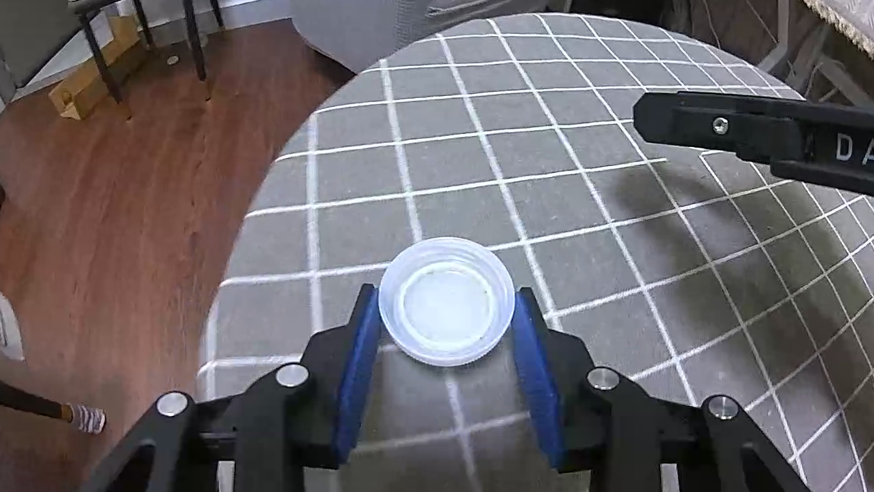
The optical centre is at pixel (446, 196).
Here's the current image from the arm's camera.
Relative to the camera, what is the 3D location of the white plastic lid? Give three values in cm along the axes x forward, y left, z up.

12.8, -0.1, -3.4

